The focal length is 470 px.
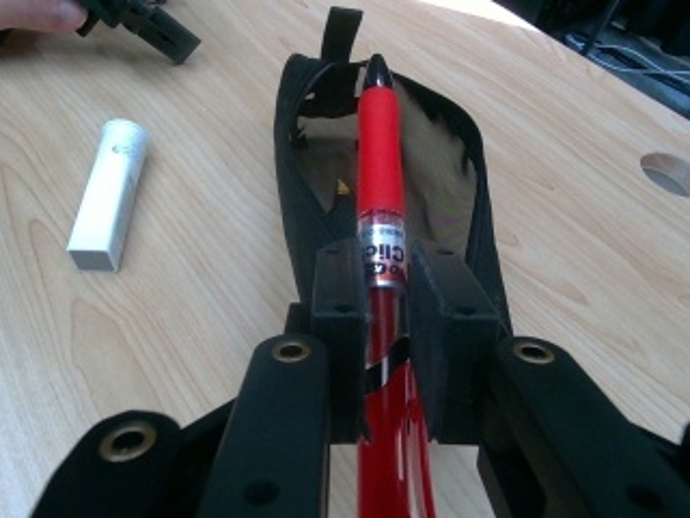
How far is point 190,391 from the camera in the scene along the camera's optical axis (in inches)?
7.98

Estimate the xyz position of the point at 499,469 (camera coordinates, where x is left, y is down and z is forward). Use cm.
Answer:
(-2.3, 3.2, 7.1)

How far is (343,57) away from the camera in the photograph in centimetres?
27.6

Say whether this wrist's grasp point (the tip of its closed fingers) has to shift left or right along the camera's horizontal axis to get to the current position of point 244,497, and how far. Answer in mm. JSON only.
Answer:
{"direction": "left", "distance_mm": 17}

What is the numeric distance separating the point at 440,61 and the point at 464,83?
3.3 cm

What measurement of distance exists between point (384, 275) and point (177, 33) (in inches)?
11.43

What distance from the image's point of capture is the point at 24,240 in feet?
0.771

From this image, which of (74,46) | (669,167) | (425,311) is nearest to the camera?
(425,311)

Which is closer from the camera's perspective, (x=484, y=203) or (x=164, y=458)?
(x=164, y=458)

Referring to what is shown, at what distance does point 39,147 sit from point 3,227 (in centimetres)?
6.3

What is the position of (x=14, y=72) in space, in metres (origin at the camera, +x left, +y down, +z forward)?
(0.226, -0.127, 0.314)

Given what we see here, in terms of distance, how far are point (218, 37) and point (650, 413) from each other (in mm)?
386

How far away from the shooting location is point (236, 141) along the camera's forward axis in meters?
0.304

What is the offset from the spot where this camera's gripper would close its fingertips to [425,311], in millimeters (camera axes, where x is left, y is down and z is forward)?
(-8, 4, -23)

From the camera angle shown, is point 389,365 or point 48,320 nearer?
point 389,365

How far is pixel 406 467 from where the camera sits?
9.3 centimetres

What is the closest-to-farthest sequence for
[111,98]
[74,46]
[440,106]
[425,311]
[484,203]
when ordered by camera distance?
[425,311], [484,203], [440,106], [111,98], [74,46]

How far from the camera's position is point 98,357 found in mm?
206

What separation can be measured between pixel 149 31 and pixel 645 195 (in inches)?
14.26

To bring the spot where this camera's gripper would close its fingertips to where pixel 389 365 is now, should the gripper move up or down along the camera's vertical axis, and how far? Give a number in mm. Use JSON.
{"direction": "down", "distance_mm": 17}

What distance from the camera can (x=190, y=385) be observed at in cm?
20.4

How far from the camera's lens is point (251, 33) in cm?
38.7

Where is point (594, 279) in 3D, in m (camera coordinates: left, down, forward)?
(-0.147, 0.012, 0.278)

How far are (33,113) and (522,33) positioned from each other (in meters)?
0.426

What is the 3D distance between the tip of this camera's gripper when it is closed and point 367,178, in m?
0.050

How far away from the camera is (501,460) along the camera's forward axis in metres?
0.072
